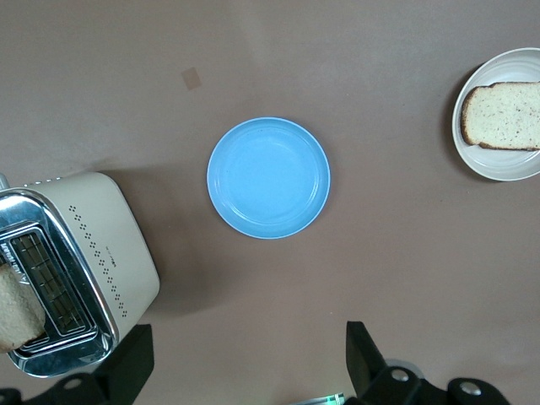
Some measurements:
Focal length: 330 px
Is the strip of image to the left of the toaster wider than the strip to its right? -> no
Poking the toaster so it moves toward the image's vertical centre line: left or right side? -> left
